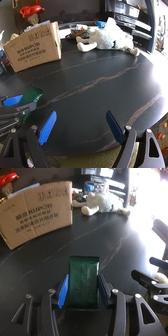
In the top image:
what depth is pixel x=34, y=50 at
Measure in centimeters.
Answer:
23.2 cm
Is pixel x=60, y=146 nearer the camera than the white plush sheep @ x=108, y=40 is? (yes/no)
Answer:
yes
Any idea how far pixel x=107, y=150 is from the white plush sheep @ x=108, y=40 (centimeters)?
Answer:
38.6 cm
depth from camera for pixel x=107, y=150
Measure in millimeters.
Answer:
102 mm
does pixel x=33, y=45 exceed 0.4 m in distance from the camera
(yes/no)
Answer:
no
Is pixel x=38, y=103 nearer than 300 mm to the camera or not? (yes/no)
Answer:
yes
